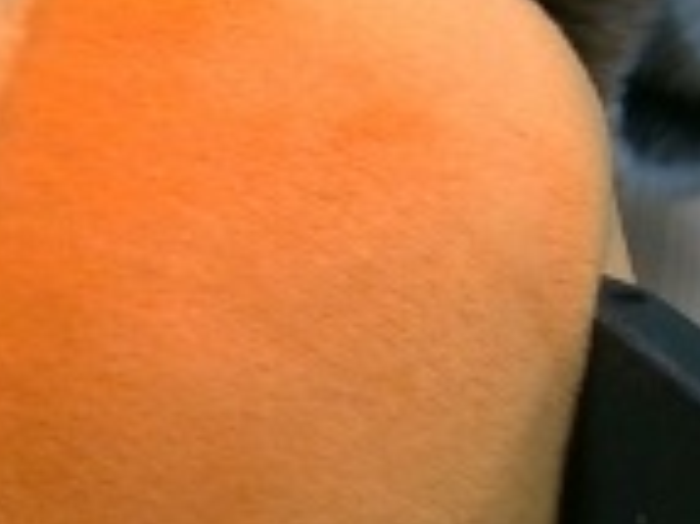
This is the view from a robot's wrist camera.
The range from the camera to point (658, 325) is 3.6 in.
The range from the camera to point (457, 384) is 3.0 in.
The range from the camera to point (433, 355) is 3.0 in.
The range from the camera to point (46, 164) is 2.8 in.
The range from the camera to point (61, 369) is 2.7 in.
